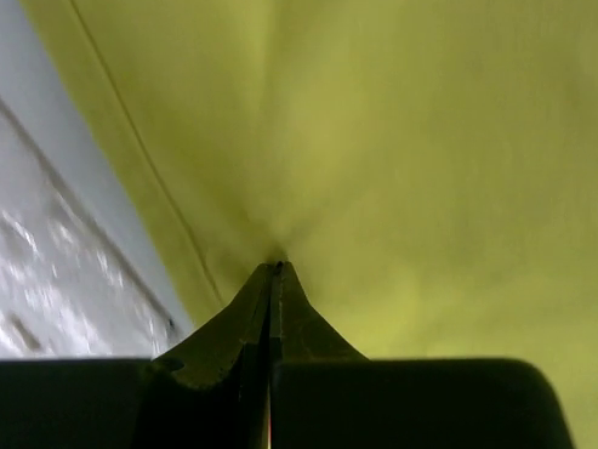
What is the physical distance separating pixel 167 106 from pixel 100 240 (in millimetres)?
53

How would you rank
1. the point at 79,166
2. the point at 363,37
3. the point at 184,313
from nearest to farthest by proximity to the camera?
the point at 363,37 < the point at 79,166 < the point at 184,313

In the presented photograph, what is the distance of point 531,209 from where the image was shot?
135 mm

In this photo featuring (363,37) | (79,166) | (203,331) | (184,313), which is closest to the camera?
(203,331)

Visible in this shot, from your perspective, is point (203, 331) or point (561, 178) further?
point (561, 178)

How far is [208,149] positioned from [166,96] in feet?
0.06

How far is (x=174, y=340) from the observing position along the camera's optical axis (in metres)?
0.17

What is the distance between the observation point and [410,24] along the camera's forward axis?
0.12m

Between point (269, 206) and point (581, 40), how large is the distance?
0.299 feet

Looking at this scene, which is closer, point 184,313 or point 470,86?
point 470,86

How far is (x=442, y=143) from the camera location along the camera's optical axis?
130 mm

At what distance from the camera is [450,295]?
0.15 metres

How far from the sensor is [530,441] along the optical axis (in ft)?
0.10

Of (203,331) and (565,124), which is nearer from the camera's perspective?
(203,331)

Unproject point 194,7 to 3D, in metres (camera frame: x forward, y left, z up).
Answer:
(0.121, 0.027, 0.056)

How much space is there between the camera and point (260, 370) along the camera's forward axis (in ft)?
0.23

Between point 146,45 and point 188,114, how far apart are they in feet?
0.07

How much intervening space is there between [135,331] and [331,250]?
79 mm

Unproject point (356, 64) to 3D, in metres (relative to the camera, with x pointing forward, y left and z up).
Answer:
(0.123, -0.015, 0.041)

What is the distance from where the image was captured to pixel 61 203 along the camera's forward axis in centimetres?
15.1

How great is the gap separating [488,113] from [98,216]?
0.393ft

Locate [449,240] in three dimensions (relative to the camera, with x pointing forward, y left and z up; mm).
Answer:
(143, -45, -5)

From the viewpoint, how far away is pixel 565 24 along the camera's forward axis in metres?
0.11
